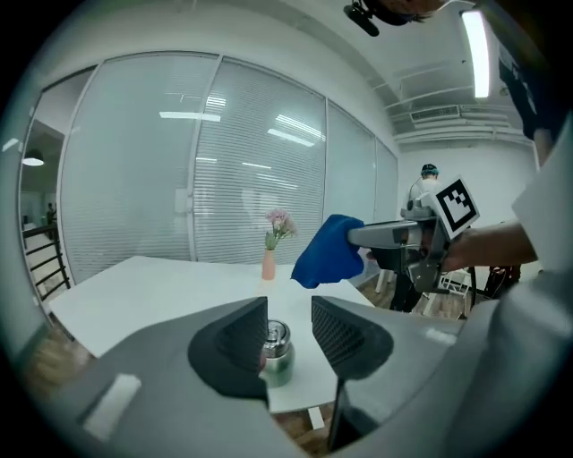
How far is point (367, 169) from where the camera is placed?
1499 mm

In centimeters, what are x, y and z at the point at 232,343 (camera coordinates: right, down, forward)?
(-3.3, 6.7, 6.2)

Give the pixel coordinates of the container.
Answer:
(277,353)

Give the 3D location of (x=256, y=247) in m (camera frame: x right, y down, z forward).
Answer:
(-0.233, 0.129, 0.977)

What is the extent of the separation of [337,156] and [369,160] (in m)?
0.671

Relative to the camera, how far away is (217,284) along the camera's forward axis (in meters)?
0.453

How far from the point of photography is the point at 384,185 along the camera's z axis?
1.766 meters

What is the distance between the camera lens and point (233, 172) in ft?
2.659

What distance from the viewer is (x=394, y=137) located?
5.811ft

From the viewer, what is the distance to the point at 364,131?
140.6cm

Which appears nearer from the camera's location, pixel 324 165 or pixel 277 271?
pixel 277 271

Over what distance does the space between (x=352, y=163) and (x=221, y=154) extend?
132.7 centimetres

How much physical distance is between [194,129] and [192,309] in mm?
976

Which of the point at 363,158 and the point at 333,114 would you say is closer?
the point at 333,114

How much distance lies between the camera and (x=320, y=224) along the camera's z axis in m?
1.239

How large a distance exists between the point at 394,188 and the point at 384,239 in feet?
8.591

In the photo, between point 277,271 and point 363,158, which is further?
point 363,158

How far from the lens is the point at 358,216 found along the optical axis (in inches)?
59.81
